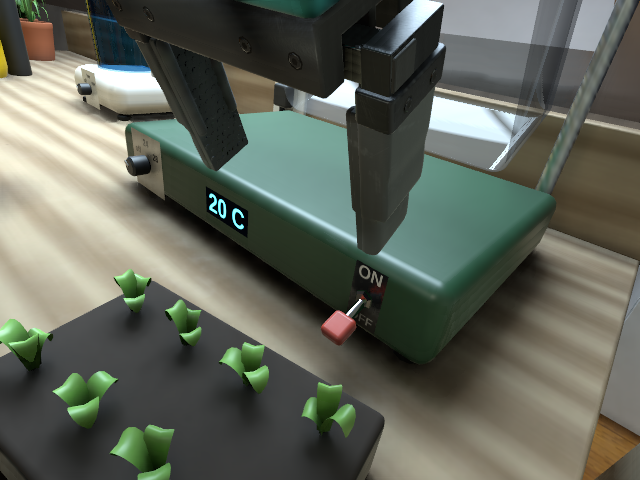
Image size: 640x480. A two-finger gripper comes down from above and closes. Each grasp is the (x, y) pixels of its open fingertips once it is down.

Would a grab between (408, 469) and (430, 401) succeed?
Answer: No

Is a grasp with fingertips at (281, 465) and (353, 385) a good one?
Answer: Yes

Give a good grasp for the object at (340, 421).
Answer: [[302, 459], [348, 396]]

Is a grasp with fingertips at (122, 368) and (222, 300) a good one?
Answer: Yes

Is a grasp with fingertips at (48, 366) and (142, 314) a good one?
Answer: No

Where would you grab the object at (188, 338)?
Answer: [[154, 355], [216, 317]]

